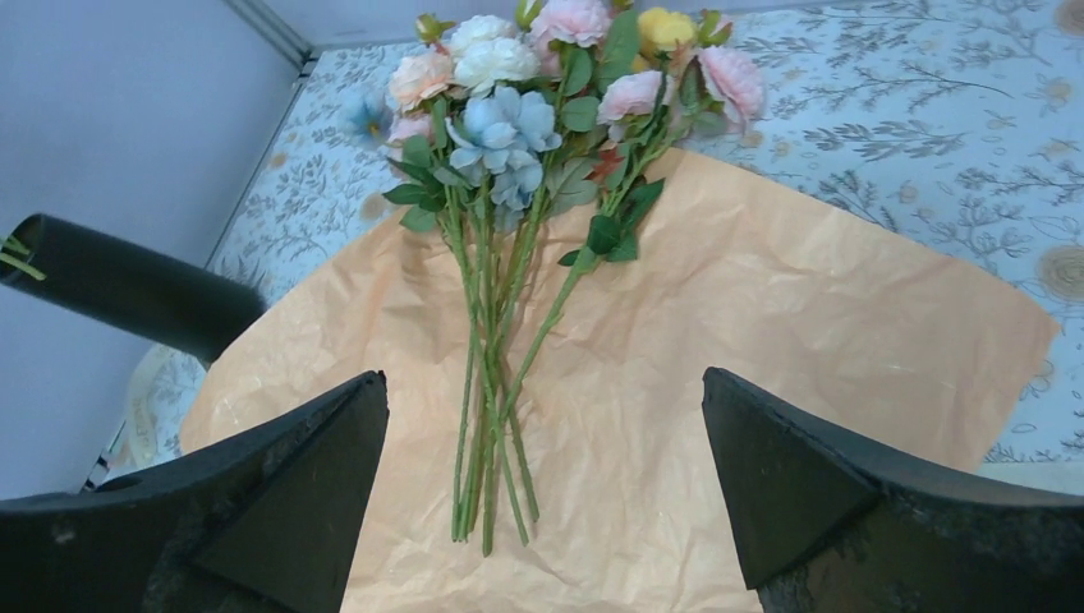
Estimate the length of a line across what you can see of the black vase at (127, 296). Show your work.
Physical size ≈ 8.2 cm
Edge pixels: (116, 327), (146, 249)
Size in the image = √((146 - 116)² + (327 - 249)²) = 84 px
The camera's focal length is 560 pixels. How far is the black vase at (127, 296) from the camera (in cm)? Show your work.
Distance from the camera = focal length · physical size / size in the image = 560 · 8.2 / 84 = 54.7 cm
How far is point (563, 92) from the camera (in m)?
0.487
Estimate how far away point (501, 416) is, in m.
0.452
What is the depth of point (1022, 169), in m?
0.369
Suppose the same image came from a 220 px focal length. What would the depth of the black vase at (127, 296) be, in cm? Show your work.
Distance from the camera = focal length · physical size / size in the image = 220 · 8.2 / 84 = 21.5 cm
